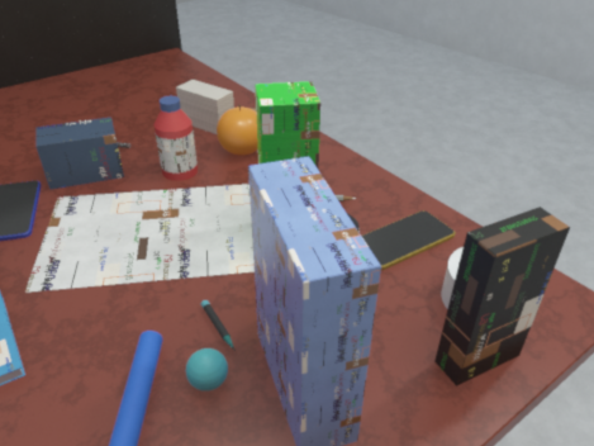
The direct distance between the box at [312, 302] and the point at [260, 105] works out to 31.3 centimeters.
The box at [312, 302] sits 38.7 centimeters from the camera.
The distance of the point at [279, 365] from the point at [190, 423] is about 10.7 centimeters.
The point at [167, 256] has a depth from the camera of 74.0 centimeters.
